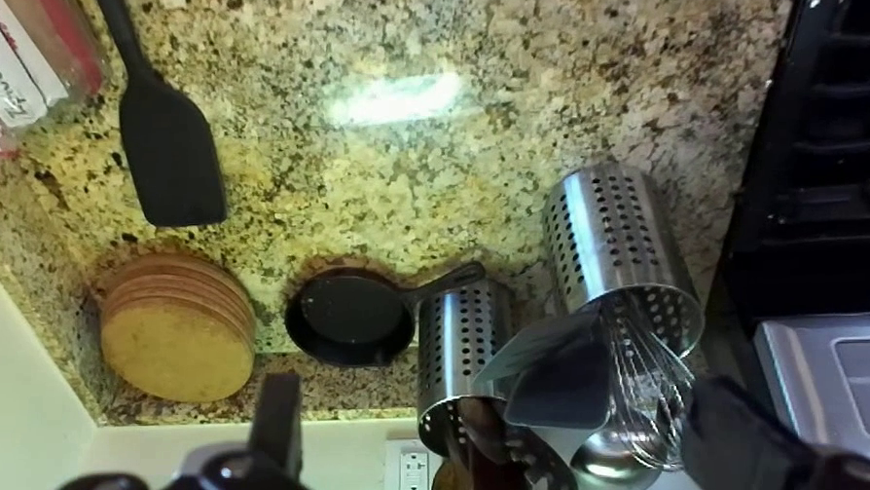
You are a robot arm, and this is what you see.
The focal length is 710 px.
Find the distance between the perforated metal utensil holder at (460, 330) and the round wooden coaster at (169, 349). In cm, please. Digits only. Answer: 34.5
